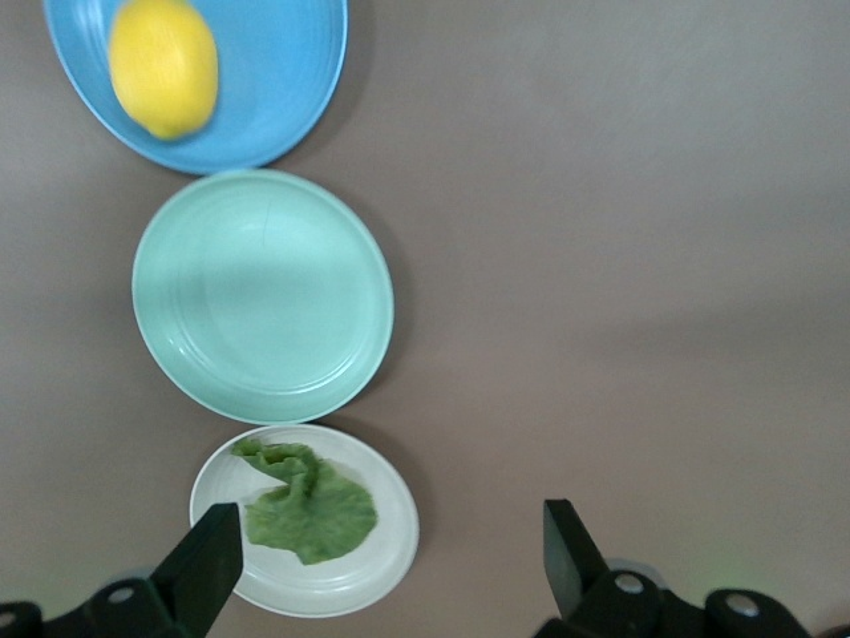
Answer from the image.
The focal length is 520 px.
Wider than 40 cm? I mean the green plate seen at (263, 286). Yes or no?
no

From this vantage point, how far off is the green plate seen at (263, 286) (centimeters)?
About 37.8 cm.

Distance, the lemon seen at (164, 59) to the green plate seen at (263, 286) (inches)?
6.1 in or so.

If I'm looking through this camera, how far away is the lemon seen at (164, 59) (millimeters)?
The camera is 295 mm from the lemon seen at (164, 59).

